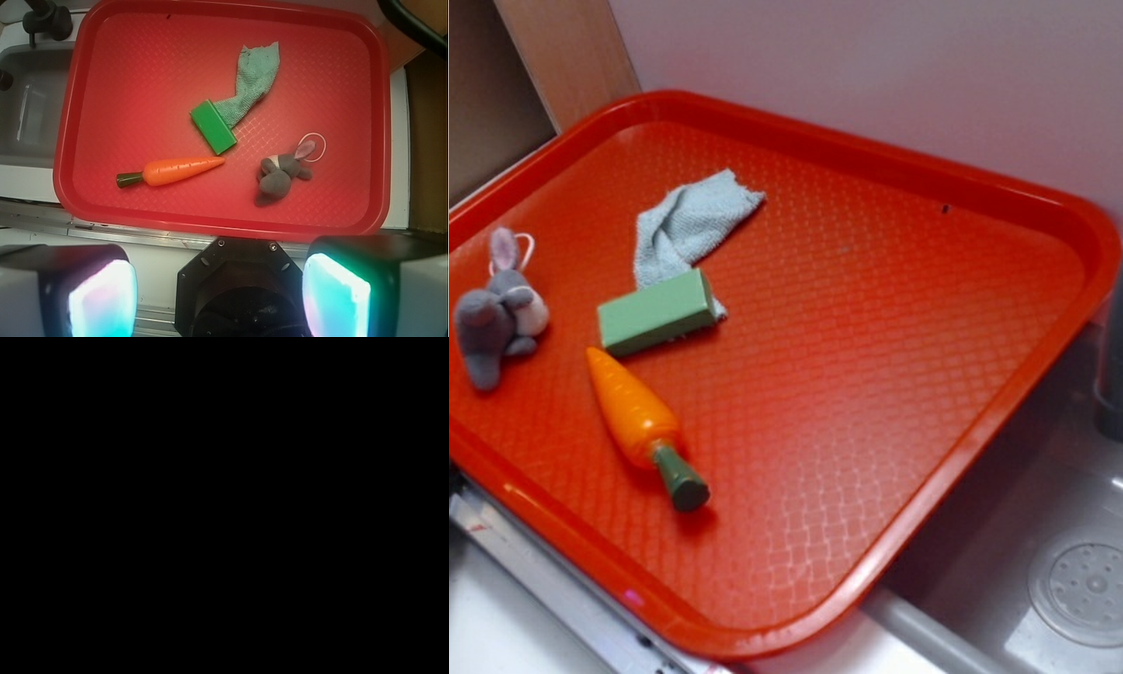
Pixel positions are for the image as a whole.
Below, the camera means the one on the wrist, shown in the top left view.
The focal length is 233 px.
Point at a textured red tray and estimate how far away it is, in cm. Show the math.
Pixel: (336, 77)
Edges: (65, 102), (389, 130)
Size in the image = sqrt((389 - 65)^2 + (130 - 102)^2) = 325 px
Actual size ≈ 41.1 cm
Depth = focal length * actual size / size in the image = 233 * 41.1 / 325 = 29.5 cm
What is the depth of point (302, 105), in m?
0.290
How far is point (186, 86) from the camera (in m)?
0.294
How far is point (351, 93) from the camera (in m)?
0.292
